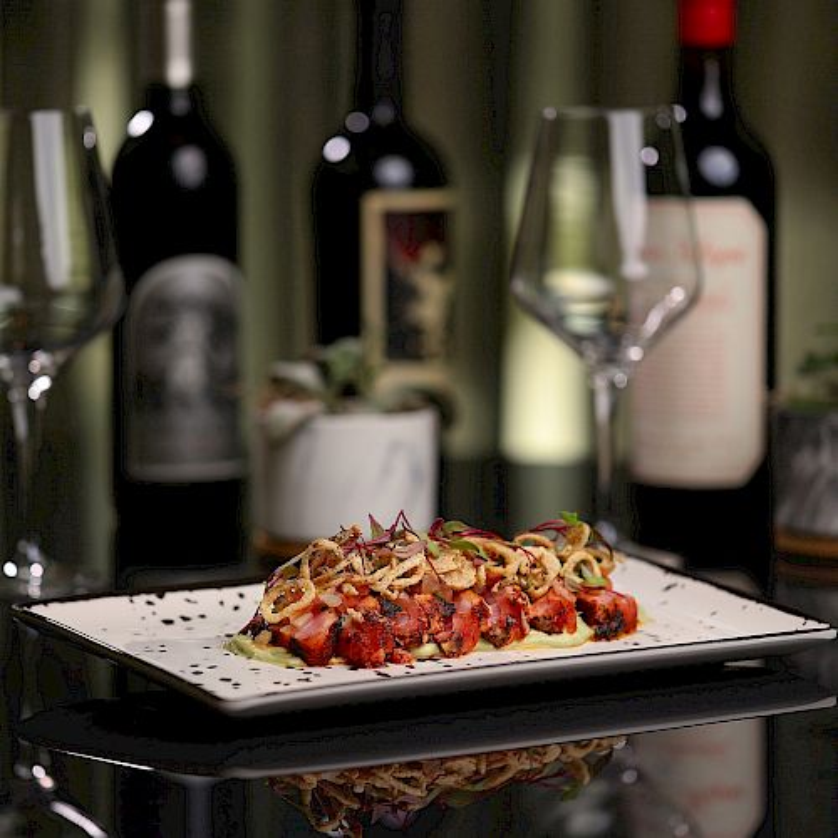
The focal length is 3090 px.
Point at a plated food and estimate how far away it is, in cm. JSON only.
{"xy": [438, 594], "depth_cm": 117.4}
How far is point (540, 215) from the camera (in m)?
1.49
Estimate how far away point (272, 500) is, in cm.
149.7
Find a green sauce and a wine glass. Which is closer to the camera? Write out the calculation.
Green sauce: pixel (419, 651), depth ≈ 116.6 cm
Wine glass: pixel (605, 250), depth ≈ 148.1 cm
Comparison: 116.6 < 148.1
Closer: green sauce
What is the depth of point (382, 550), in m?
1.19
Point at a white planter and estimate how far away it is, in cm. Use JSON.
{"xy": [346, 473], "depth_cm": 147.4}
